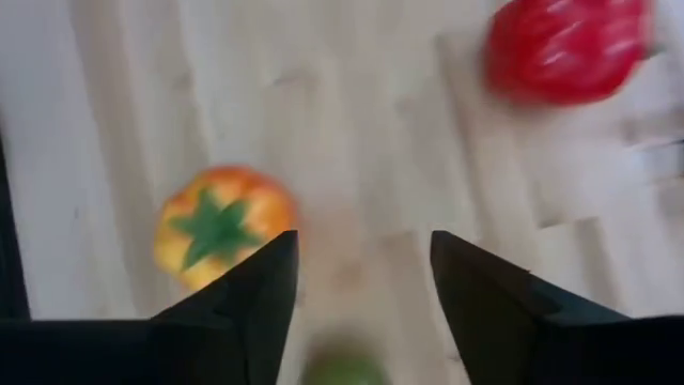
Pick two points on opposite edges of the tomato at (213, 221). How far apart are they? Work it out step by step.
Physical size: about 7.7 cm
Endpoints: (156, 259), (275, 182)
Apparent size = sqrt((275 - 156)^2 + (259 - 182)^2) = 142 px
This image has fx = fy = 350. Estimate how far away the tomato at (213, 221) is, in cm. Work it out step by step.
Distance = focal length * physical size / apparent size = 350 * 7.7 / 142 = 19.0 cm
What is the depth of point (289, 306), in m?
0.090
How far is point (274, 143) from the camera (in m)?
0.248
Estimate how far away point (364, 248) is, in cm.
24.5
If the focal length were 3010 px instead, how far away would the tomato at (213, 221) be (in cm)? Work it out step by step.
Distance = focal length * physical size / apparent size = 3010 * 7.7 / 142 = 163.2 cm
